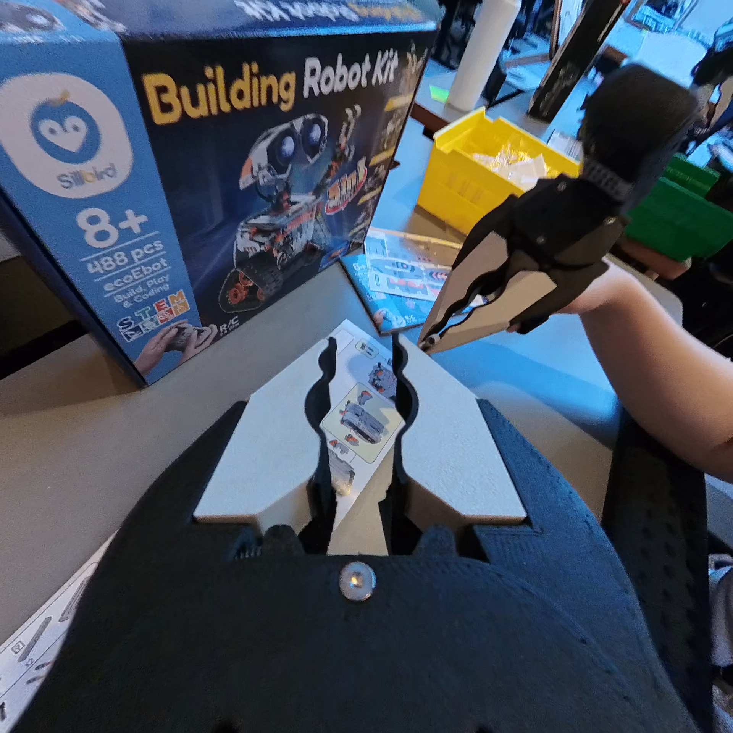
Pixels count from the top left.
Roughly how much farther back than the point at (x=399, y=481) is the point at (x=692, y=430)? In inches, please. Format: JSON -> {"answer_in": 8.7}
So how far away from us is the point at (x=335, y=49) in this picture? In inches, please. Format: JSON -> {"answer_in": 7.3}
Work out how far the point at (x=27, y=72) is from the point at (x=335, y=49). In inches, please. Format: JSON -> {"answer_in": 6.2}
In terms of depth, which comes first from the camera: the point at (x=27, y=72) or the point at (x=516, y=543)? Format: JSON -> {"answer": "point at (x=516, y=543)"}
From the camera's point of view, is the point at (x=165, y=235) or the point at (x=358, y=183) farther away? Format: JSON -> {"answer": "point at (x=358, y=183)"}
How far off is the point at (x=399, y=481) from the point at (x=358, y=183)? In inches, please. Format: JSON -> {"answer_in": 12.5}
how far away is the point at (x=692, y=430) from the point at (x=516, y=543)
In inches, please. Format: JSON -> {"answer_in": 14.4}
